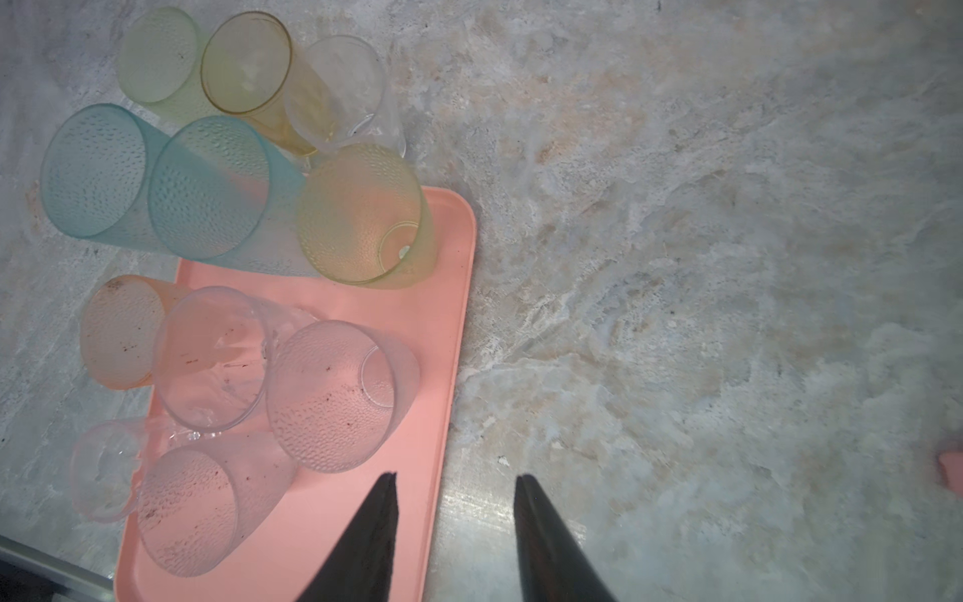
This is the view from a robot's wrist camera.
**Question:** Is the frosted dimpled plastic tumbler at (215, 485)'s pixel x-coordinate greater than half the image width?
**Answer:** no

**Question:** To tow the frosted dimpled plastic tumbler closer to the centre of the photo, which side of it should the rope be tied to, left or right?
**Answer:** right

